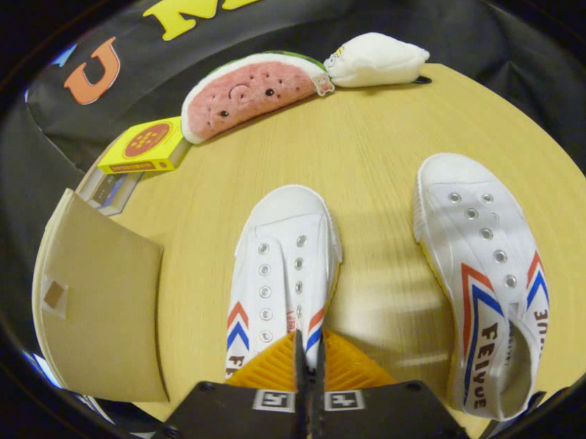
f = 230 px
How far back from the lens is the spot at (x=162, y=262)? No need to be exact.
11 in
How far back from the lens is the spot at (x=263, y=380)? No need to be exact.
3 in
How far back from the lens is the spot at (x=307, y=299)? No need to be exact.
5 in
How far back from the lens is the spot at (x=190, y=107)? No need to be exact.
13 in
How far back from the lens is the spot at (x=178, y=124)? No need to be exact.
17 in
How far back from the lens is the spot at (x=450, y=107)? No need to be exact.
9 in
